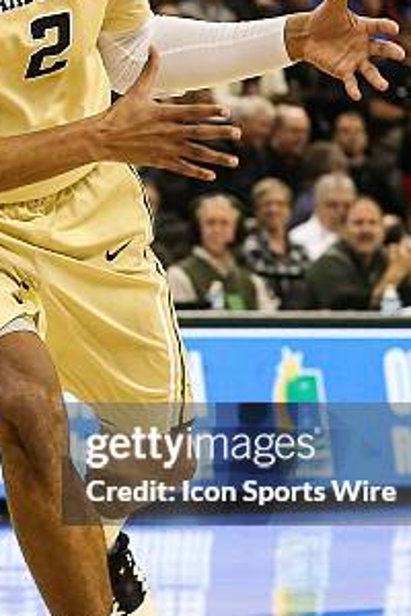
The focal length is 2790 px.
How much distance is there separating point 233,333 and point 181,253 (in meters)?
1.29

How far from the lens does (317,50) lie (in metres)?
6.60

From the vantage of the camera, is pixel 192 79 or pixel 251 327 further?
pixel 251 327

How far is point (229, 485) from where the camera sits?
1400 centimetres

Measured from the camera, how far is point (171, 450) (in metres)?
6.69

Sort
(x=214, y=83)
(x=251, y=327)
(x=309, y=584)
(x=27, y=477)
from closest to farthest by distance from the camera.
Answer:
(x=27, y=477)
(x=214, y=83)
(x=309, y=584)
(x=251, y=327)

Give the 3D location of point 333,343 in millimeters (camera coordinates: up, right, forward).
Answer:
(-189, 675, 14684)

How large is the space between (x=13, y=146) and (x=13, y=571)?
208 inches

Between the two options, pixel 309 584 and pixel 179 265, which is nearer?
pixel 309 584

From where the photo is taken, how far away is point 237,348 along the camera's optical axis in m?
14.4

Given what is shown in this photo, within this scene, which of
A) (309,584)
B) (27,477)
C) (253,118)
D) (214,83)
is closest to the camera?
(27,477)

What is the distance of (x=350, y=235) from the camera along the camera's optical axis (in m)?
15.4

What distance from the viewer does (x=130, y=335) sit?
6489 millimetres

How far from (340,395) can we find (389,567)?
9.99 ft

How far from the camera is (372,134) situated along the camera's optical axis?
743 inches

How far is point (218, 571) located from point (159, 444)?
4.65 meters

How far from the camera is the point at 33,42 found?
20.5ft

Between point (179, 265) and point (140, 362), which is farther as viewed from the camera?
point (179, 265)

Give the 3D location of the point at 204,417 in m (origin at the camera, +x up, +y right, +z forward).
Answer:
(-0.56, -0.01, 14.34)

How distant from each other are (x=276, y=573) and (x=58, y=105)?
5.11 meters

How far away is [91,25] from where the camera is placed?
6.44 meters

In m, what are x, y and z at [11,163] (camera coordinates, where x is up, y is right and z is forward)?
(0.31, -0.42, 5.96)

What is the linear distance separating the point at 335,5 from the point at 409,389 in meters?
8.33
